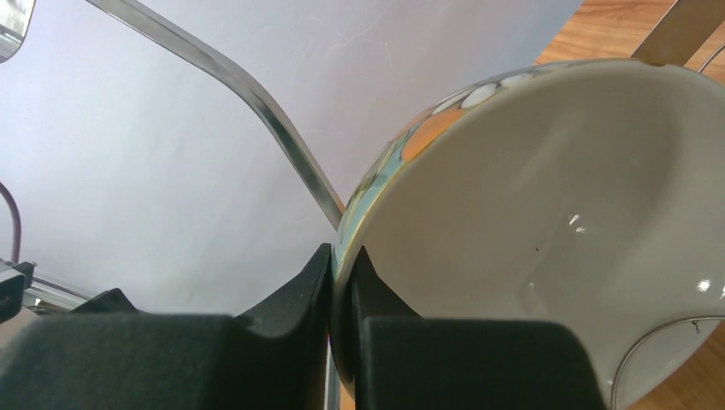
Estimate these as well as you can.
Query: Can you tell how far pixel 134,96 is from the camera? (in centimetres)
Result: 51.4
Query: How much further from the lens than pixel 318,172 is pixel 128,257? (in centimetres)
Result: 44.9
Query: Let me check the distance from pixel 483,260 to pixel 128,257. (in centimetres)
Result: 68.2
